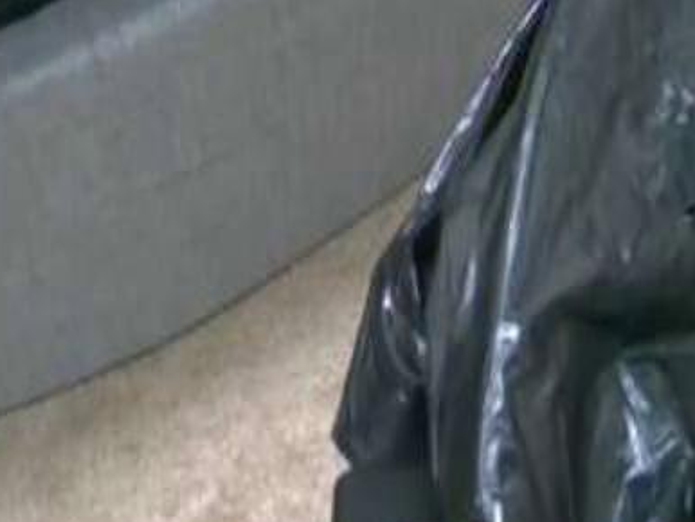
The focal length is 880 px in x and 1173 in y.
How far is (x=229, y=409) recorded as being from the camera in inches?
22.56

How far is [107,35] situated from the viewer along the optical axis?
19.55 inches

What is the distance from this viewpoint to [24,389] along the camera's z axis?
581 millimetres

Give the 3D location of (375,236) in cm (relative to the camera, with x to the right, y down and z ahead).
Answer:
(2.1, -1.0, 65.7)

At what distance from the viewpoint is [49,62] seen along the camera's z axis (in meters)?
0.49

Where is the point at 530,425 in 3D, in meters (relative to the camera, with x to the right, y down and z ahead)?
(0.021, 0.014, 0.099)

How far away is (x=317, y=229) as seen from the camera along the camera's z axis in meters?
0.64

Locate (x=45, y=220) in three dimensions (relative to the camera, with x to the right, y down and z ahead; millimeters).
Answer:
(-177, -16, 525)

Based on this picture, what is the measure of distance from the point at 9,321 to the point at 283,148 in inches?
7.55

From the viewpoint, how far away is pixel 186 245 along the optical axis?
58.1cm

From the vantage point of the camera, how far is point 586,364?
0.10m

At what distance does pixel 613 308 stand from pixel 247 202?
1.649 feet

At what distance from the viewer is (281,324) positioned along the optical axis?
2.025ft

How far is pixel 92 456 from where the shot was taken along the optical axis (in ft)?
1.83
